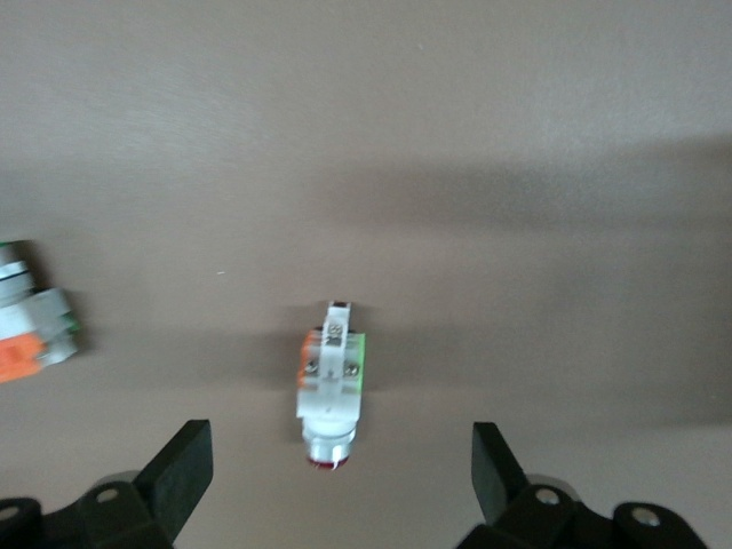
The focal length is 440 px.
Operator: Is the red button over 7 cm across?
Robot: No.
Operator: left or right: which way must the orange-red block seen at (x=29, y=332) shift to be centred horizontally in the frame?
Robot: right
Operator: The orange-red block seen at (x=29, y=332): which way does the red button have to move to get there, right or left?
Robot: left
